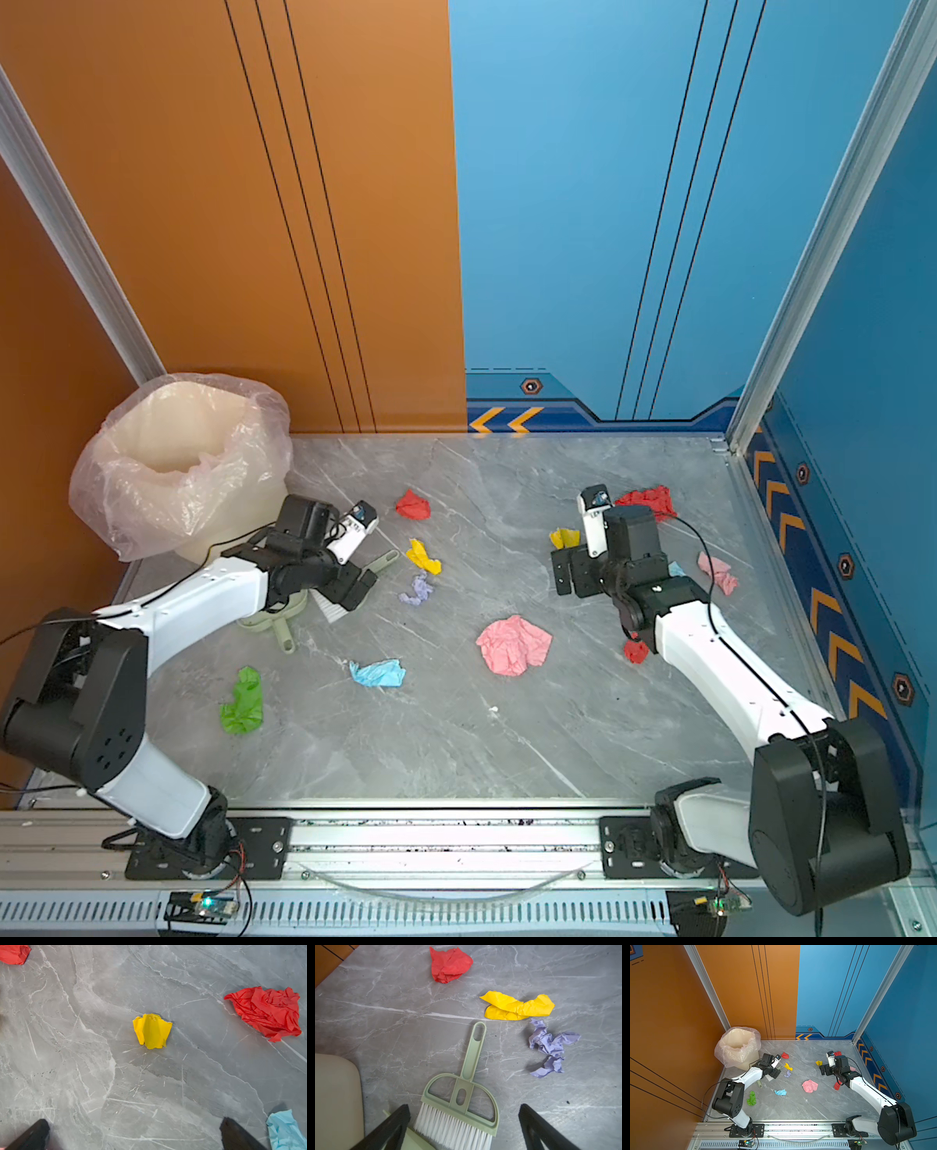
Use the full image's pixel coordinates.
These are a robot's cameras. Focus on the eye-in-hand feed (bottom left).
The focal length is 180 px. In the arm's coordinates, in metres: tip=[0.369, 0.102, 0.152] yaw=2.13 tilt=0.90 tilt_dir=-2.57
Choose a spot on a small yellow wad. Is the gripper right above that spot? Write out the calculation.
Small yellow wad: at (152, 1031)
Going straight down, the gripper lands at: (133, 1120)
Error right in the image ~ 0.027 m
Error up in the image ~ 0.109 m
Image right, in the arm's axes = (cos(yaw), sin(yaw)) = (cos(2.13), sin(2.13)) = (-0.531, 0.848)
Image up, in the arm's axes = (-sin(yaw), cos(yaw)) = (-0.848, -0.531)
Move = error right * image right + error up * image up = 0.027 * (-0.531, 0.848) + 0.109 * (-0.848, -0.531) = (-0.107, -0.035) m
Target = tip + move = (0.369, 0.102) + (-0.107, -0.035) = (0.262, 0.067) m
Length of the move = sqrt((-0.107)**2 + (-0.035)**2) = 0.113 m
Lined up (within 0.02 m)? 0.113 >= 0.02, so no
